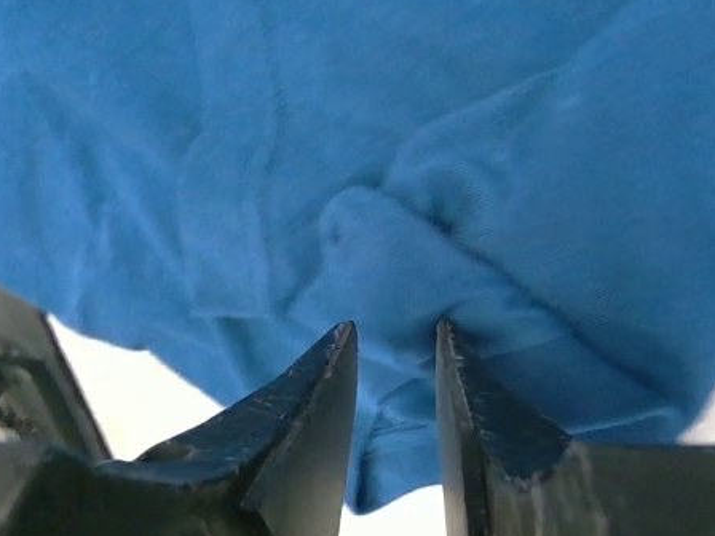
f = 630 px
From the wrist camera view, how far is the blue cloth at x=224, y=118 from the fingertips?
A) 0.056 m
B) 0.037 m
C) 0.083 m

C)

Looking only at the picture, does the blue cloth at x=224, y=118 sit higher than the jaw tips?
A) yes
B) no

A)

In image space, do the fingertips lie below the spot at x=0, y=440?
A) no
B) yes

A)

